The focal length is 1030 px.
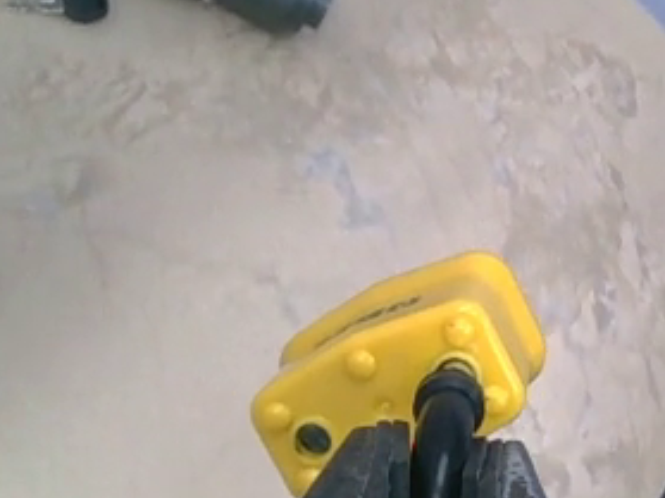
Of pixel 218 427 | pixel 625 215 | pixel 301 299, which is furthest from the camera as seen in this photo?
pixel 625 215

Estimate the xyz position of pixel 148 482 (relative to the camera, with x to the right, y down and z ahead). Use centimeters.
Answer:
(-8.2, 10.8, 49.0)

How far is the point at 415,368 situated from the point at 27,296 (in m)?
0.373

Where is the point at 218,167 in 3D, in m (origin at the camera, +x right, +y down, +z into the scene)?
(-0.060, -0.044, 0.585)

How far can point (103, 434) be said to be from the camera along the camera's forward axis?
1.617ft

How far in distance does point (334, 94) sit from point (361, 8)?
0.262 feet

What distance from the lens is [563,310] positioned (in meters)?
0.631

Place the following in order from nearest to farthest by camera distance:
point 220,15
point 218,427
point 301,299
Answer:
point 218,427 → point 301,299 → point 220,15

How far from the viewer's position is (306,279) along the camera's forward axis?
1.880ft

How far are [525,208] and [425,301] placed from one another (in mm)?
497

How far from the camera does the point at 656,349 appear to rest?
648 mm

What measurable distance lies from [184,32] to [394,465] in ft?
1.731

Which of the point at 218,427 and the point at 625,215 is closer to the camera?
the point at 218,427

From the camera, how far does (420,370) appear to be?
171mm

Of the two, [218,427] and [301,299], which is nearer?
[218,427]

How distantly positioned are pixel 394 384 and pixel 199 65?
465 mm

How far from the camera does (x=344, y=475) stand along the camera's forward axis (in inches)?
4.61

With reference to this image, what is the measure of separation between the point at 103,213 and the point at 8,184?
46 mm

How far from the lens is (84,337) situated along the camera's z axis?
511 millimetres

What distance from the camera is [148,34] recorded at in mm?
609

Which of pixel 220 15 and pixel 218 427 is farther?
pixel 220 15

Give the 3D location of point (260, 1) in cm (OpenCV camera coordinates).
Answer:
(-3.8, -14.2, 60.8)

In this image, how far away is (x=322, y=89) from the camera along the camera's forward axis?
63.9 cm
